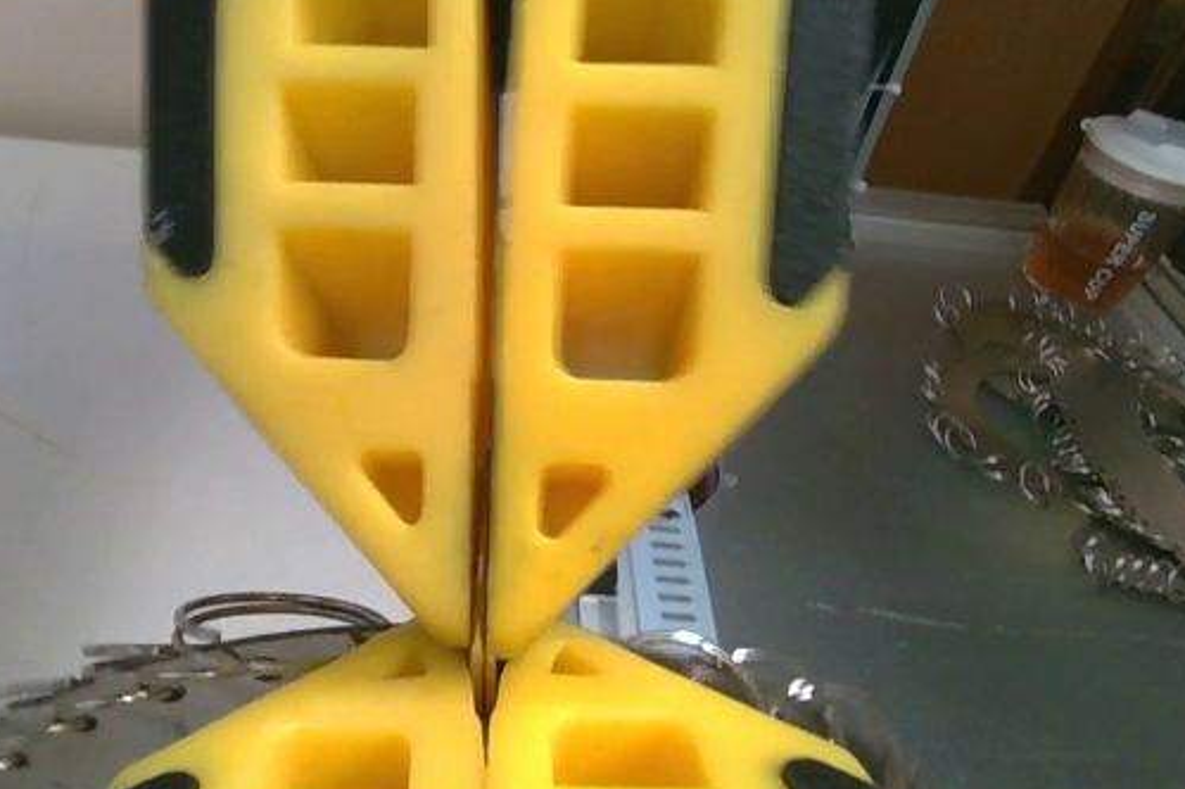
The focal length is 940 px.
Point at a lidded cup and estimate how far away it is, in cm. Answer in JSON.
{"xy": [1117, 203], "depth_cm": 66.0}
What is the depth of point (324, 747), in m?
0.072
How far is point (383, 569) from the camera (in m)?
0.073
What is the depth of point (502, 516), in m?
0.070
